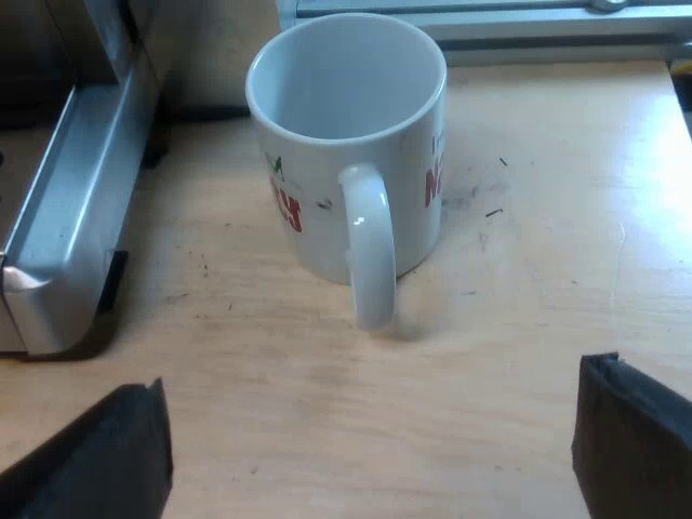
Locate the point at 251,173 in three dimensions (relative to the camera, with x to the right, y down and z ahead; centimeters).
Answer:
(-6.0, -5.6, 37.7)

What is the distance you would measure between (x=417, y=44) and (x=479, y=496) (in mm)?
191

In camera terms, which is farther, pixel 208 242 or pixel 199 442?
pixel 208 242

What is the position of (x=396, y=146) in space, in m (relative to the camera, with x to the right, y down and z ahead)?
(0.016, -0.049, 0.259)

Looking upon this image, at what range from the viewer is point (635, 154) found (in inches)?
14.34

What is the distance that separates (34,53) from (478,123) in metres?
0.240

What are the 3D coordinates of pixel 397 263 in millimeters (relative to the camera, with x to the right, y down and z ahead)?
(20, -4, 318)

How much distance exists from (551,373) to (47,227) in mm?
230

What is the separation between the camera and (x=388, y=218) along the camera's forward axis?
0.814 ft

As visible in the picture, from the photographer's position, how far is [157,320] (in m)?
0.323

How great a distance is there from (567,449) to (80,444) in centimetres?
23.2

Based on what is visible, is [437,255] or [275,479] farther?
[437,255]

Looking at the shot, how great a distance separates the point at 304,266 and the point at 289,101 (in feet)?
0.268

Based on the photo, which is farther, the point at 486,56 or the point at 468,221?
the point at 486,56

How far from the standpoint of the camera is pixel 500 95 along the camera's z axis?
1.312 ft

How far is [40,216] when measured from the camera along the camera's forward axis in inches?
11.62

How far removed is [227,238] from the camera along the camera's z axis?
351 mm

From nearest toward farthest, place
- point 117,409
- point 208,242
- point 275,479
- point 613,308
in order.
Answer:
point 117,409 → point 275,479 → point 613,308 → point 208,242

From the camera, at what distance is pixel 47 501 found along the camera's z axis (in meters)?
0.070

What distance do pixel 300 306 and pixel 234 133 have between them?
5.28 inches

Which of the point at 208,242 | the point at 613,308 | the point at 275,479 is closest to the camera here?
the point at 275,479

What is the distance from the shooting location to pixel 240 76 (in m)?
0.387

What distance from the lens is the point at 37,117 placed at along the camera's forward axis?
0.333m
